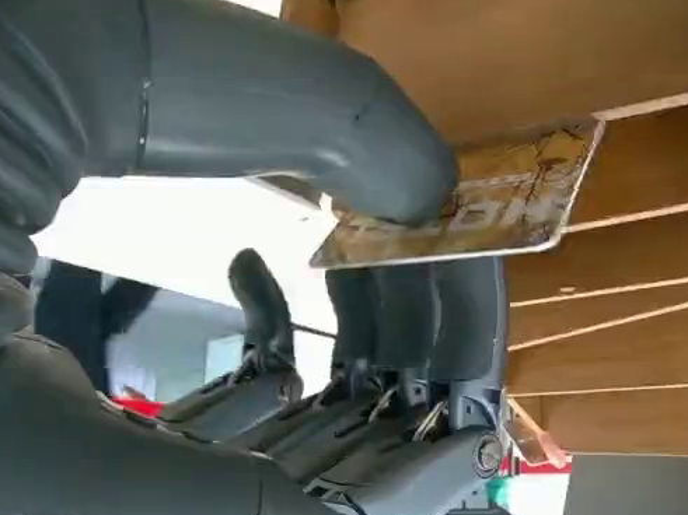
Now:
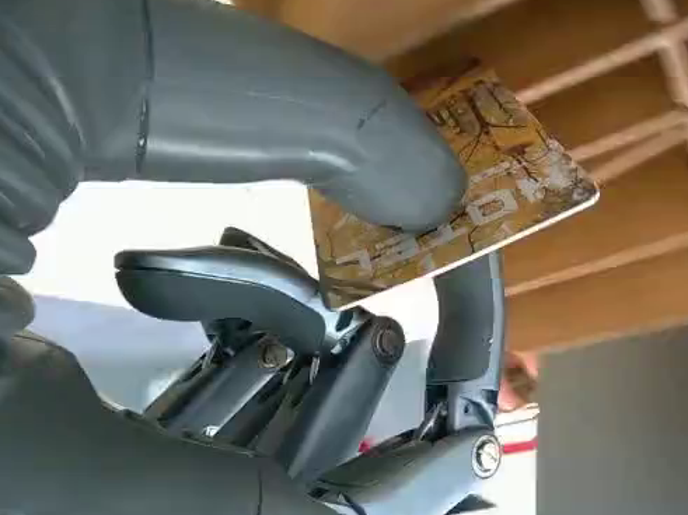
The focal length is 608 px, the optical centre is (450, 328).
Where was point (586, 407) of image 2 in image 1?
[627, 506]
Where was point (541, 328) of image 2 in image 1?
[590, 428]
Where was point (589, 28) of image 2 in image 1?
[686, 163]
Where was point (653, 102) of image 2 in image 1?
out of view
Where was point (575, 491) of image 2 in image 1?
out of view
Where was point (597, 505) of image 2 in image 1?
out of view
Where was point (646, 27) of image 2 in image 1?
out of view
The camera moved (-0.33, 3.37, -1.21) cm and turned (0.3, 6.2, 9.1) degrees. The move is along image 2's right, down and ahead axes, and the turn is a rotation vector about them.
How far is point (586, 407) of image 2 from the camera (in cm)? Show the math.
Match in image 1: (627, 506)
Lens distortion: small
Without the rotation = (627, 506) rotated by (-0.3, -6.2, -9.1) degrees = (583, 480)
Parallax in y = 480 - 407 = 73 px
Pixels from centre = 480 - 328 = 152 px
Depth = (focal length * move down - pixels from centre * move ahead) / parallax = (608 * 3.37 - 152 * (-1.21)) / 73 = (2048.96 - (-183.92)) / 73 = 2232.88 / 73 = 30.6 cm
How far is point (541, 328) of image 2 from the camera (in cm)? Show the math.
Match in image 1: (590, 428)
Lens distortion: small
Without the rotation = (590, 428) rotated by (-0.3, -6.2, -9.1) degrees = (536, 411)
Parallax in y = 411 - 328 = 83 px
Pixels from centre = 411 - 328 = 83 px
Depth = (focal length * move down - pixels from centre * move ahead) / parallax = (608 * 3.37 - 83 * (-1.21)) / 83 = (2048.96 - (-100.43)) / 83 = 2149.39 / 83 = 25.9 cm
